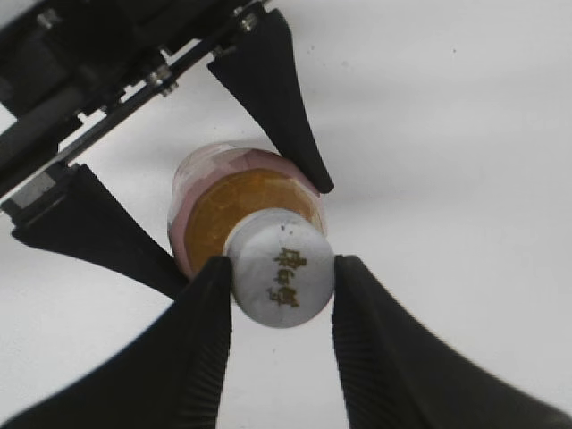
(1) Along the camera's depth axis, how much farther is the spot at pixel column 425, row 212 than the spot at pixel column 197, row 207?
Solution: Approx. 8.3 in
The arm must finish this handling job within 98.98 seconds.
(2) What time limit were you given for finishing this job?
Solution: The time limit is 98.98 seconds.
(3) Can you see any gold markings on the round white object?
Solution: Yes, there are gold markings on the round white object.
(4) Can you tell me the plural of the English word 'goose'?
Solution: The plural of 'goose' is 'geese'.
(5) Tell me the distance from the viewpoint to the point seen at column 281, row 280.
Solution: Approx. 4.6 in
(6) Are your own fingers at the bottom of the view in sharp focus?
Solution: No, the dark fingers at the bottom look blurry.
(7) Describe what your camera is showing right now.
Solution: A round white object sits between blurry dark fingers at the bottom, next to a cup-like item with an orange-brown inside that is between the black jaws of another mechanism, all over a pale surface.
